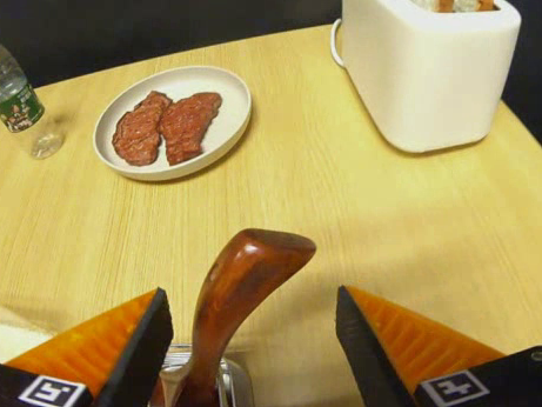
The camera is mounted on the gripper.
Estimate how far pixel column 176, row 209 lies from the tabletop near column 434, row 217 in the physical scene. A rough figure will do.
Answer: From the tabletop near column 434, row 217 to pixel column 176, row 209 it is 0.25 m.
Figure out whether pixel column 303, row 178 or the tabletop near column 434, row 217 is nearer the camera.
Answer: In the comparison between the tabletop near column 434, row 217 and pixel column 303, row 178, the closer to the camera is the tabletop near column 434, row 217.
Please report the distance between the lens and pixel column 476, row 347. A rough figure will do.
Answer: The depth of pixel column 476, row 347 is 0.10 m.
